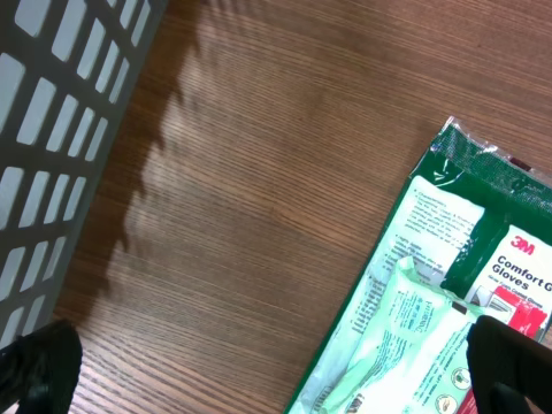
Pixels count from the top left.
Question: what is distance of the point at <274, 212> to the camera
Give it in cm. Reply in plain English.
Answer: Along the camera's viewing axis, the point at <274, 212> is 26.7 centimetres out.

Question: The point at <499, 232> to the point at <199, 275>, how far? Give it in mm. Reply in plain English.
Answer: Measured point to point, the point at <499, 232> and the point at <199, 275> are 209 millimetres apart.

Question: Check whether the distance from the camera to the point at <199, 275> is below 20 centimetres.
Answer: No.

